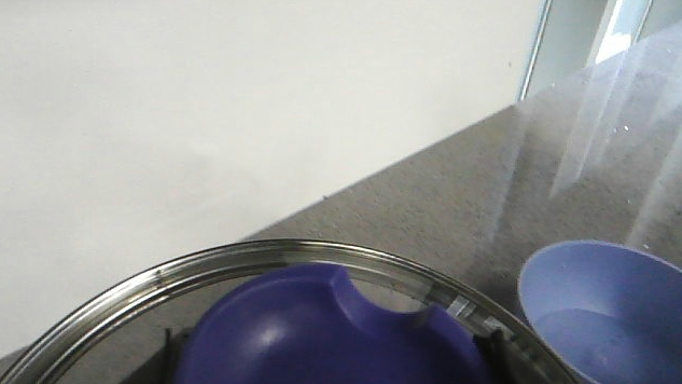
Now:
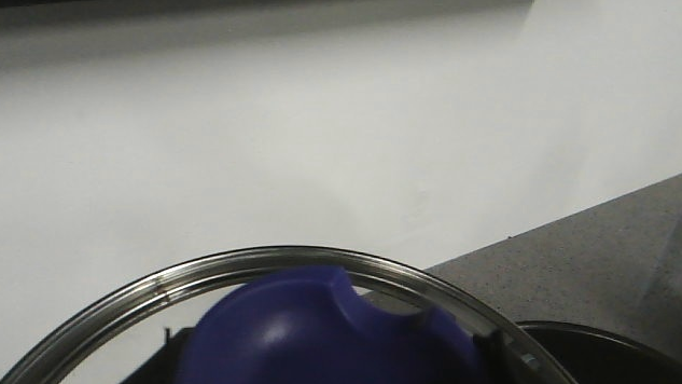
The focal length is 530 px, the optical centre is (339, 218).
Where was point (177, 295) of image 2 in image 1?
moved
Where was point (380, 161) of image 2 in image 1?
[131, 121]
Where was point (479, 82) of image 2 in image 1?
[249, 18]
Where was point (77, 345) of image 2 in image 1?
moved
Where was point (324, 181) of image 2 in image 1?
[50, 152]
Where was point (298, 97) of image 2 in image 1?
out of view
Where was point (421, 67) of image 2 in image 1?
out of view
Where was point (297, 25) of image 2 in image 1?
out of view
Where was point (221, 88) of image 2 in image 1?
out of view
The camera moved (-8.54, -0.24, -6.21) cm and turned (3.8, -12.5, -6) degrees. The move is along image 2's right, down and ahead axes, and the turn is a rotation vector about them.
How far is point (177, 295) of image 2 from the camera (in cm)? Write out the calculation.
Match in image 1: it moved, so can't triangulate
Depth ≈ 17.8 cm
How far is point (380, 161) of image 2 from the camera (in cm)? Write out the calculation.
Match in image 1: (131, 121)
Lens distortion: small
Without the rotation = (131, 121) rotated by (-3.8, 12.5, 6) degrees = (266, 147)
Shift in x = 266 - 380 = -114 px
Pixels from centre = 266 - 339 = -73 px
Depth = (focal length · move right - pixels from centre · move ahead) / shift = (530 · (-8.54) - (-73) · (-6.21)) / (-114) = (-4526.2 - 453.33) / (-114) = -4979.53 / (-114) = 43.7 cm
